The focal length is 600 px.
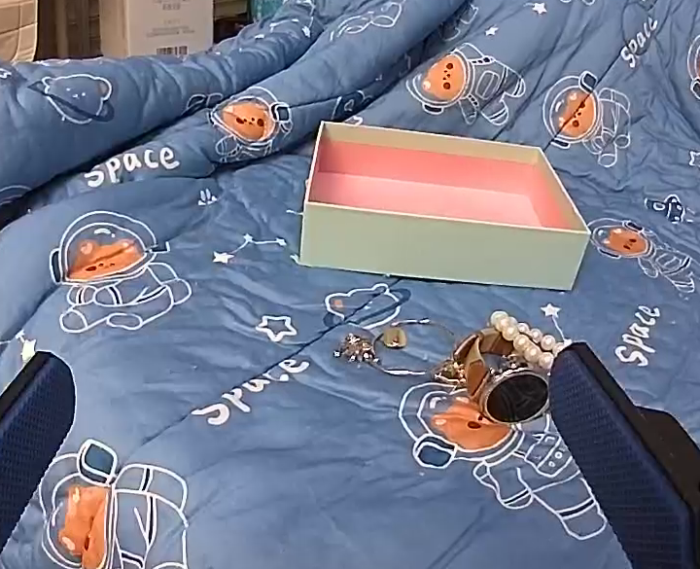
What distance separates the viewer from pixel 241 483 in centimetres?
25.0

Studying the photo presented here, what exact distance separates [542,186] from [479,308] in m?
0.166

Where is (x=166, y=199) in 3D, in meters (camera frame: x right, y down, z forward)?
(-0.135, -0.060, 0.421)

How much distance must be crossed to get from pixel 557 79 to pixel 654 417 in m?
0.546

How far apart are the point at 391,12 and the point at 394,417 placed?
0.419 metres

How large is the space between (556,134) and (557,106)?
2.9 centimetres

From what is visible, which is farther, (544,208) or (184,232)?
(544,208)

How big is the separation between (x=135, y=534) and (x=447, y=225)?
266mm

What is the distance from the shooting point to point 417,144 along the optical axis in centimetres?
51.2

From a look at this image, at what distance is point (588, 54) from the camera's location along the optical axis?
549 mm

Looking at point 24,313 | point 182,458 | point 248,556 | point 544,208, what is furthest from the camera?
point 544,208

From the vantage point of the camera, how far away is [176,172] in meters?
0.445

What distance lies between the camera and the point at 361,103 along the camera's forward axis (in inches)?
22.15

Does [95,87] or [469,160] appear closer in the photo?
[95,87]

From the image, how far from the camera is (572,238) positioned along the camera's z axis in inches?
15.51

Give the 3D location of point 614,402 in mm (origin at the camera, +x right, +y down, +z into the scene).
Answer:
(45, 21, 94)

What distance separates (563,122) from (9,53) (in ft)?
3.724

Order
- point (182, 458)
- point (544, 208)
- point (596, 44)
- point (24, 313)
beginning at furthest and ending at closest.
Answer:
point (596, 44) > point (544, 208) > point (24, 313) > point (182, 458)

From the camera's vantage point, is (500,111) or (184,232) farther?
(500,111)

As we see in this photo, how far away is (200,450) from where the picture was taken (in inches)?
10.26

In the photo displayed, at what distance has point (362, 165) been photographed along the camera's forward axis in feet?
1.724

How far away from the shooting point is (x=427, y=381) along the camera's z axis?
330 mm

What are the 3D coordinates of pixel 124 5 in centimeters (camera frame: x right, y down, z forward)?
(-28.2, -34.2, 64.7)
